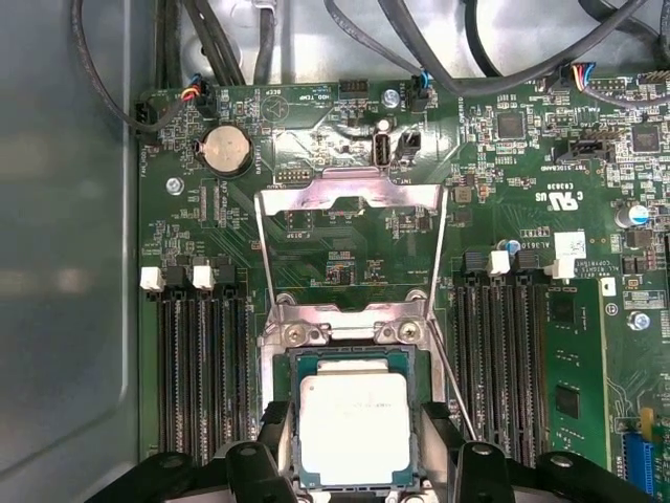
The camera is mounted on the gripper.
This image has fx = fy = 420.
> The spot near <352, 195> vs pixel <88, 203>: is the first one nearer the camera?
Nope.
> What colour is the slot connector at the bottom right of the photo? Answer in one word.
Blue
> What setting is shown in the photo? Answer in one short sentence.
It shows the inside of a metal computer case with a circuit board mounted in it.
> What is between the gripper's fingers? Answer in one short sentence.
A square silver processor sitting in its socket is between the gripper's fingers.
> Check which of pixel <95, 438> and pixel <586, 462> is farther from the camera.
Pixel <95, 438>.
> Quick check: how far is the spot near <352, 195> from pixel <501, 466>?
~0.114m.
